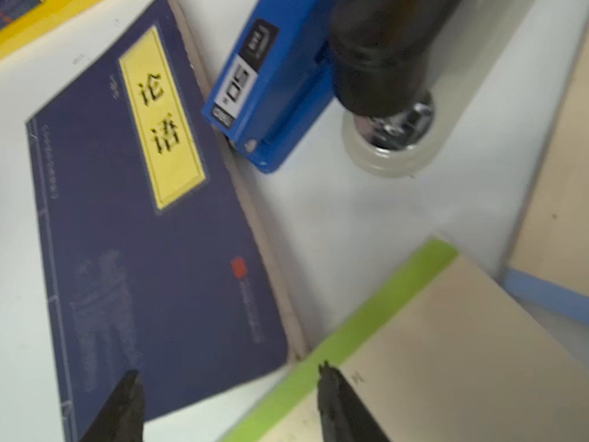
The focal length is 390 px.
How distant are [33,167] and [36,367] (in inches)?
4.26

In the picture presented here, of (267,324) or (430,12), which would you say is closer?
(430,12)

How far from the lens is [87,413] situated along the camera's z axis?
0.597 feet

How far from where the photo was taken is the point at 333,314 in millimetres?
154

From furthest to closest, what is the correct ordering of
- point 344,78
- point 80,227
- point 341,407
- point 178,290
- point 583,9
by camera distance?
1. point 80,227
2. point 178,290
3. point 583,9
4. point 344,78
5. point 341,407

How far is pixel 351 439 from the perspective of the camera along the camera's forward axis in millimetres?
78

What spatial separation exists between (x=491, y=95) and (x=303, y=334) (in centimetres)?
10.3

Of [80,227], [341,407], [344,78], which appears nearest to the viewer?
[341,407]

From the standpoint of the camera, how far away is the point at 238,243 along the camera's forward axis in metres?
0.158

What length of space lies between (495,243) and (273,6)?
104mm

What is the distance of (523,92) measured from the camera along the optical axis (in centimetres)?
13.9

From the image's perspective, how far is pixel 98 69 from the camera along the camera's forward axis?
20.1cm

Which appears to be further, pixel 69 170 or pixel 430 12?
pixel 69 170

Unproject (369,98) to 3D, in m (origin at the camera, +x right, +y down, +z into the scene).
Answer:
(0.020, -0.032, 0.111)

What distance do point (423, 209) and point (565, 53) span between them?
63 millimetres

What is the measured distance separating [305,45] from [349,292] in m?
0.086

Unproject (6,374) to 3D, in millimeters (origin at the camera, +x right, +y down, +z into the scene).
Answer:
(-167, 83, 211)

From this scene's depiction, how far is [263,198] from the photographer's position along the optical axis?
168 mm

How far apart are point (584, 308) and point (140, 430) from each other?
124mm

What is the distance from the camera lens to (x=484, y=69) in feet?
0.467

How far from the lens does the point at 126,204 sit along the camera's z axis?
182 mm

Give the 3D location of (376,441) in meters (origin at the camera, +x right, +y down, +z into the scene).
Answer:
(0.014, 0.036, 0.078)

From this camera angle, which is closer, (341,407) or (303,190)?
(341,407)
